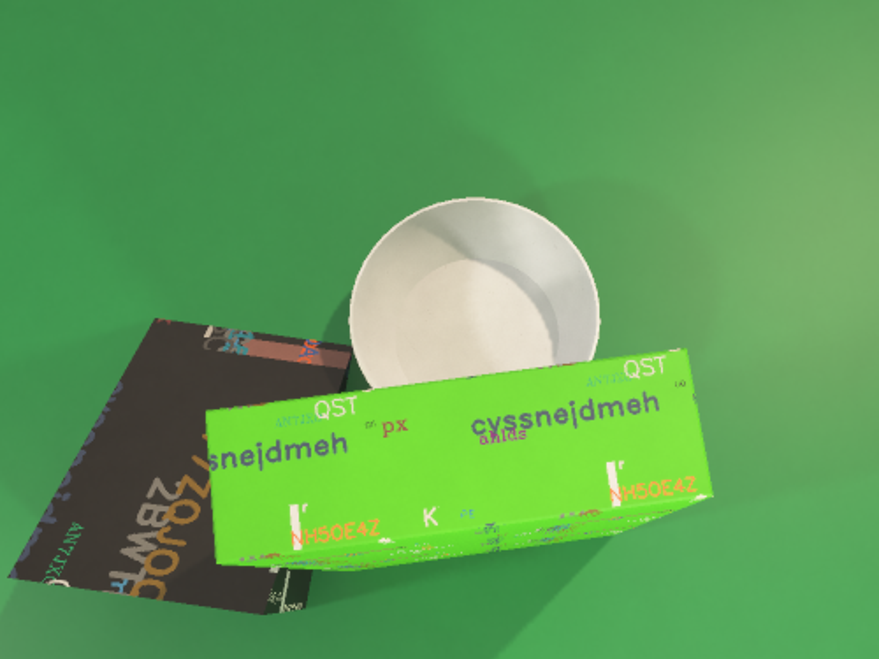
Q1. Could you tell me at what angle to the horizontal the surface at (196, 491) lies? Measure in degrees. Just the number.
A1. 30

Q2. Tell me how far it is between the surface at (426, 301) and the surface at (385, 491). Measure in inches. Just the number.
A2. 9.5

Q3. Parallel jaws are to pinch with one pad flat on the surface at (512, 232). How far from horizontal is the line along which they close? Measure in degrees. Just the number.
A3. 25

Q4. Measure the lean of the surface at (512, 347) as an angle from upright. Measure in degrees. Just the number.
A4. 90

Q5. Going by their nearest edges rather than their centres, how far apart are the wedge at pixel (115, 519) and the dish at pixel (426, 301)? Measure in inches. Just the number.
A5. 0.7

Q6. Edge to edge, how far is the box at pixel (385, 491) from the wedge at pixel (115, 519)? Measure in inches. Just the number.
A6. 0.3

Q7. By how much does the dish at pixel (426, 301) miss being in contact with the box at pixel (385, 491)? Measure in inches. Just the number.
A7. 0.4

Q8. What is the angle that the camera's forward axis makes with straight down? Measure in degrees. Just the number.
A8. 17

